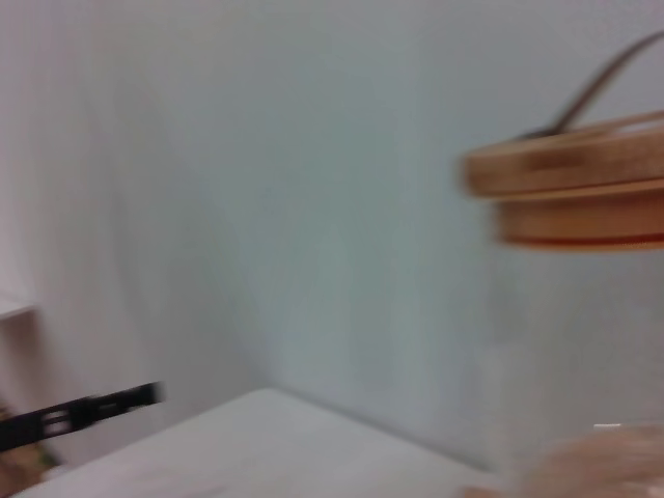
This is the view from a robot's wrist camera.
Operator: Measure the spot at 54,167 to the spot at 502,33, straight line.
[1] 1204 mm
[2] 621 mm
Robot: [1] 1204 mm
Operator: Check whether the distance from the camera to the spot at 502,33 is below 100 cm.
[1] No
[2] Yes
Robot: [2] Yes
